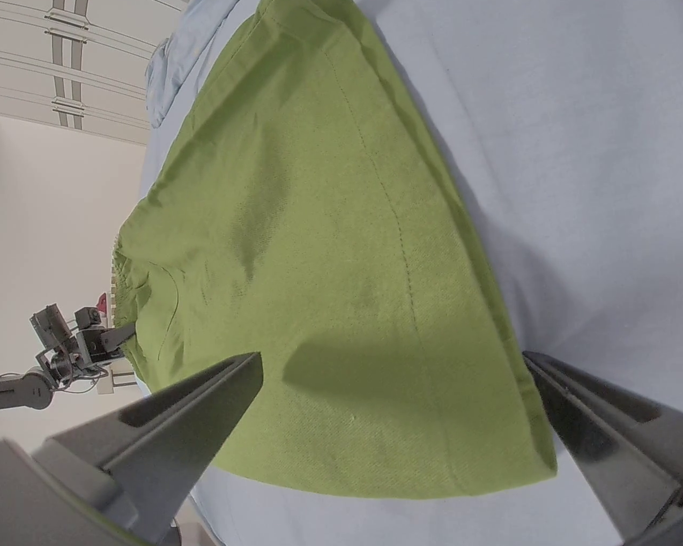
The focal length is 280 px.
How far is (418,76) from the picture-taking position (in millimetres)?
97

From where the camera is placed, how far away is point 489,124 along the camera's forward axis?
0.078 m

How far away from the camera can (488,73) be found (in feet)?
0.248

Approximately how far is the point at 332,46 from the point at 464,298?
14.9cm

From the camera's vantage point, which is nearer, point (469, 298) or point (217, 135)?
point (469, 298)

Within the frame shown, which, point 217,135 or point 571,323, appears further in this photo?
point 217,135

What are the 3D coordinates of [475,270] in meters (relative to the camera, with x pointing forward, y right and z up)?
(0.082, 0.042, 0.000)

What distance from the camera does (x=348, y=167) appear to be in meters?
0.121

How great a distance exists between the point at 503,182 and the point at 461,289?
3.8 cm

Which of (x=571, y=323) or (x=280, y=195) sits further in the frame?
(x=280, y=195)

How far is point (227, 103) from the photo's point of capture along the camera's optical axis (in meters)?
0.161

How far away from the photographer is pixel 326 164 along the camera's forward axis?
0.132m

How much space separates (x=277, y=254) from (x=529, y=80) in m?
0.145

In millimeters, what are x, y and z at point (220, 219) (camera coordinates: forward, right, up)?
(192, -88, 36)

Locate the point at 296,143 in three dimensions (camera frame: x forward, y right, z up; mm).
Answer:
(149, -27, 73)

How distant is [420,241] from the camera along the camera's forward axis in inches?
3.62

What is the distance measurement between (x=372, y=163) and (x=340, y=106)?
0.043 m

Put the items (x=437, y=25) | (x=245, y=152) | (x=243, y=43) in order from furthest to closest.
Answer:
(x=245, y=152) > (x=243, y=43) > (x=437, y=25)

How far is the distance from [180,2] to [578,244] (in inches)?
56.80

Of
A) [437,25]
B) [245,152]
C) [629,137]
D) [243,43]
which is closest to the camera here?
[629,137]

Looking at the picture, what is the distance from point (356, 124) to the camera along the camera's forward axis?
0.118m

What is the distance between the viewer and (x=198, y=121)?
0.174m

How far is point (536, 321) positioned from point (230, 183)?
0.646 ft
